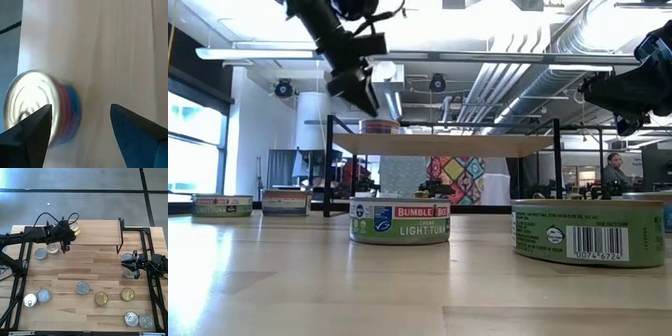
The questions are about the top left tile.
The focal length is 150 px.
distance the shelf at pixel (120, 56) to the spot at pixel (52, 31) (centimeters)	10.4
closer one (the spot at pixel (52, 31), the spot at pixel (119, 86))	spot at pixel (119, 86)
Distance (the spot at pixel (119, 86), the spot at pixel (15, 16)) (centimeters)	243.8
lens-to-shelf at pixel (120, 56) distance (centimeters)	15.1
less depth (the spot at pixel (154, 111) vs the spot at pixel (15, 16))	spot at pixel (154, 111)
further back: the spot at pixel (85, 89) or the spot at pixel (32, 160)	spot at pixel (85, 89)
